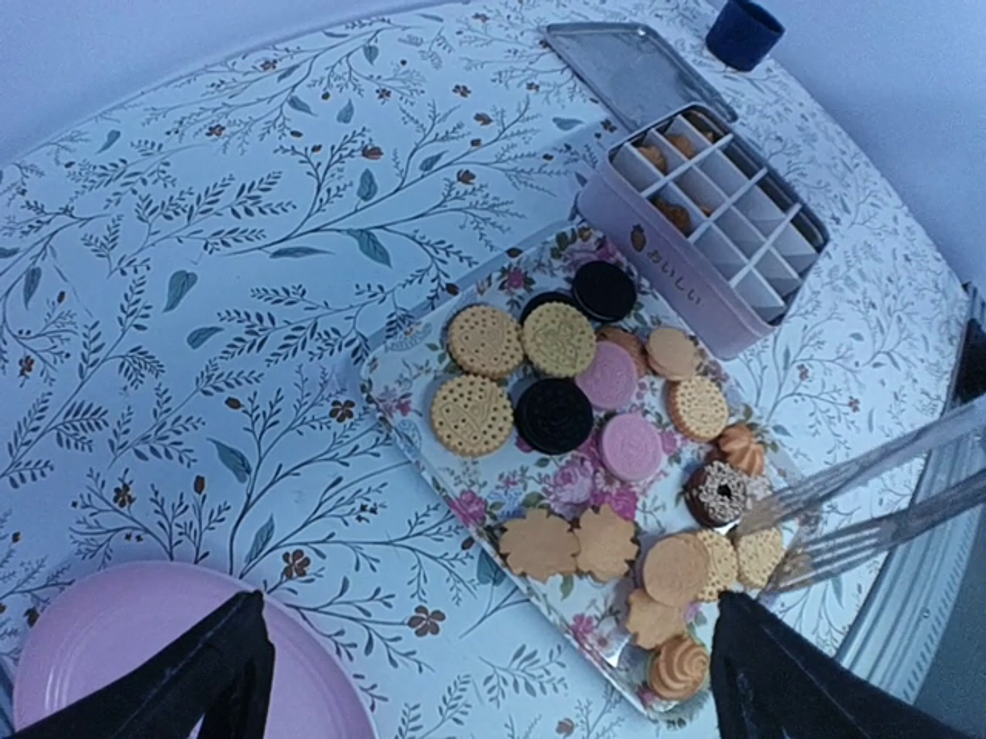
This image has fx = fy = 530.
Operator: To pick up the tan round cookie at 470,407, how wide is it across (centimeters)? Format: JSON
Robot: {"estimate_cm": 4.6}
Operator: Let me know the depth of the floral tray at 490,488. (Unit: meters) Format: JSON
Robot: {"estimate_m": 0.292}
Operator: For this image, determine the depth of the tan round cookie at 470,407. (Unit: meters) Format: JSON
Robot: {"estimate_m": 0.296}
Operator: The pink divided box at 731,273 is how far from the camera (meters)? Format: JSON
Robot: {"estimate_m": 0.354}
